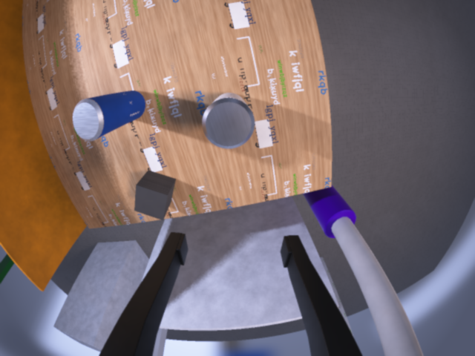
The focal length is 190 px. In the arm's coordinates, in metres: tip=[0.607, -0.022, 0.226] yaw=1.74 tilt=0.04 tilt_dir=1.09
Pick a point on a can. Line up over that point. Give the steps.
Can: at (228, 122)
Going straight down, the gripper lands at: (232, 138)
Error right in the image ≈ -0.005 m
Error up in the image ≈ 0.055 m
Image right, in the arm's axes = (cos(yaw), sin(yaw)) = (cos(1.74), sin(1.74)) = (-0.168, 0.986)
Image up, in the arm's axes = (-sin(yaw), cos(yaw)) = (-0.986, -0.168)
Move = error right × image right + error up × image up = -0.005 × (-0.168, 0.986) + 0.055 × (-0.986, -0.168) = (-0.053, -0.014) m
Target = tip + move = (0.607, -0.022) + (-0.053, -0.014) = (0.554, -0.036) m
Distance to move = √((-0.053)² + (-0.014)²) = 0.055 m
Lined up already (within 0.02 m)? 0.055 ≥ 0.02, so no
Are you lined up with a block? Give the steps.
Block: at (154, 194)
Going straight down, the gripper lands at: (232, 138)
Error right in the image ≈ -0.131 m
Error up in the image ≈ -0.080 m
Image right, in the arm's axes = (cos(yaw), sin(yaw)) = (cos(1.74), sin(1.74)) = (-0.168, 0.986)
Image up, in the arm's axes = (-sin(yaw), cos(yaw)) = (-0.986, -0.168)
Move = error right × image right + error up × image up = -0.131 × (-0.168, 0.986) + (-0.080) × (-0.986, -0.168) = (0.101, -0.116) m
Target = tip + move = (0.607, -0.022) + (0.101, -0.116) = (0.708, -0.138) m
Distance to move = √(0.101² + (-0.116)²) = 0.154 m
Lined up (within 0.02 m)? 0.154 ≥ 0.02, so no
